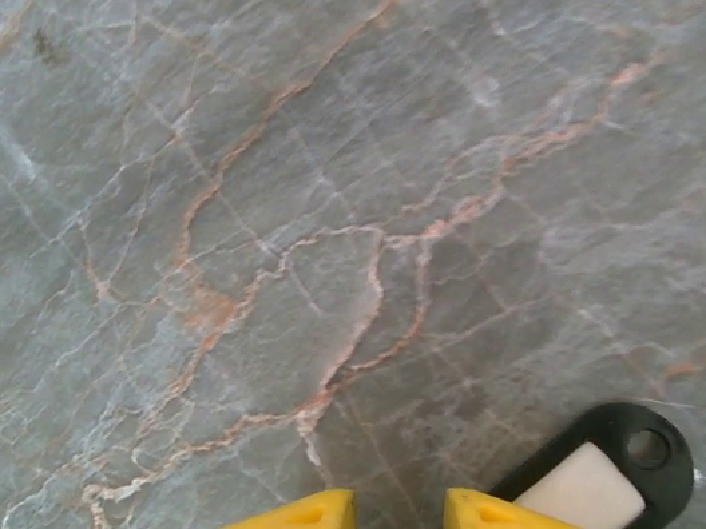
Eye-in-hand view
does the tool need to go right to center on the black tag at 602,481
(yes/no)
yes

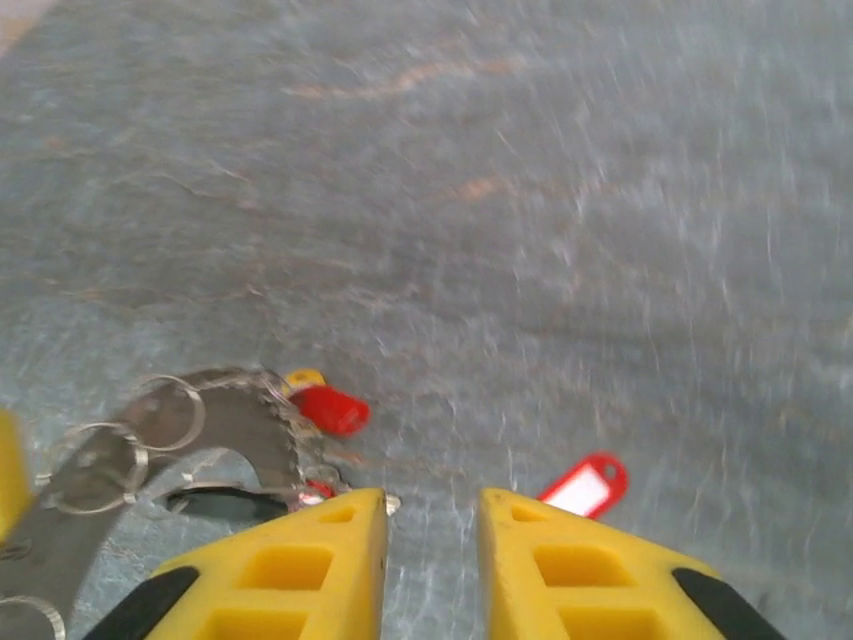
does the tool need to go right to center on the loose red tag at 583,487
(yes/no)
yes

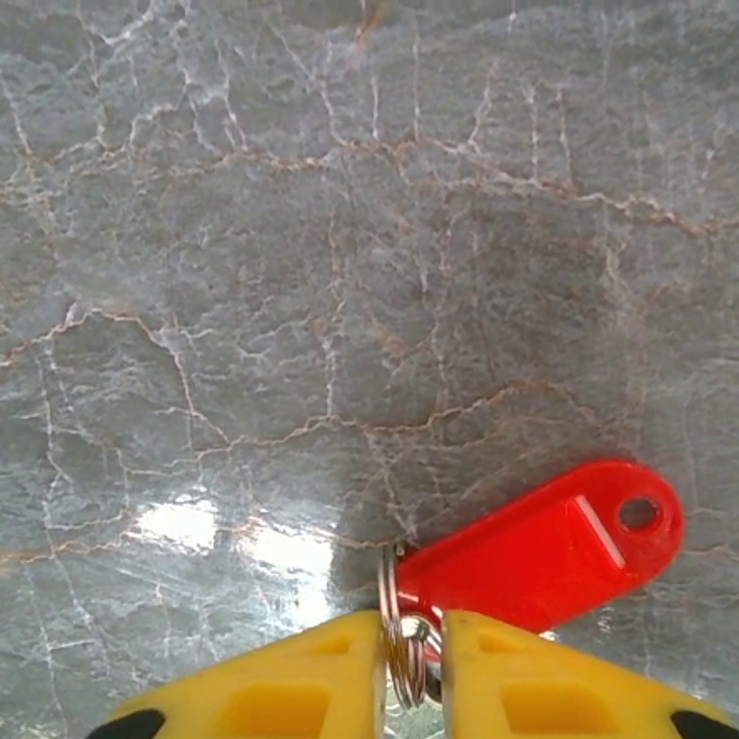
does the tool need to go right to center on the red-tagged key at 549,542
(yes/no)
yes

